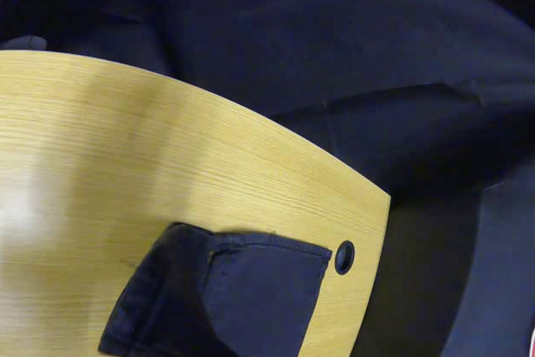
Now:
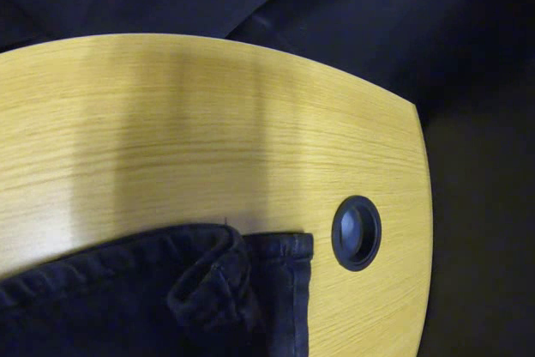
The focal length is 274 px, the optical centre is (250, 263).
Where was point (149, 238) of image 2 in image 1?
[295, 246]
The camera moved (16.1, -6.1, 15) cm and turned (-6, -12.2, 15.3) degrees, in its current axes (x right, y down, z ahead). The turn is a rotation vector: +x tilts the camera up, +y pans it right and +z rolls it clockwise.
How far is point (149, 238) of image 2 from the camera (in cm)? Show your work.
Match in image 1: (295, 246)
Lens distortion: too large to triangulate
Depth by eye ≈ 14.4 cm
